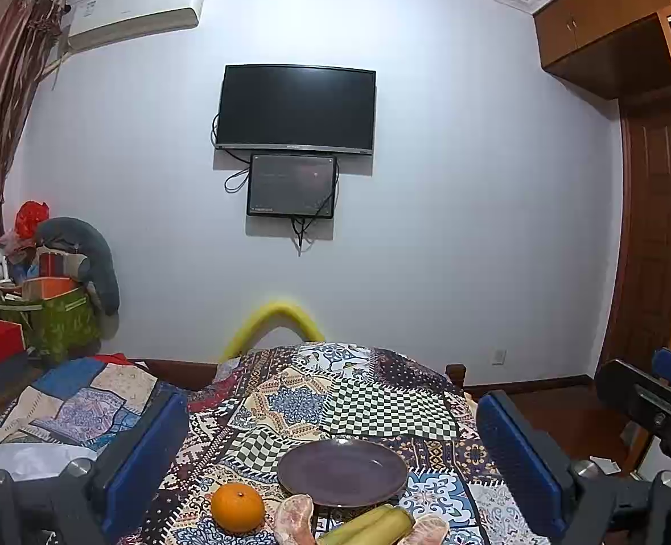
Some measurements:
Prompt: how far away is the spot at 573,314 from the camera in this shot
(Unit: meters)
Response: 1.90 metres

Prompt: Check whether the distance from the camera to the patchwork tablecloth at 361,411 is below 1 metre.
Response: Yes

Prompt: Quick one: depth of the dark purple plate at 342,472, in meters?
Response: 0.47 metres

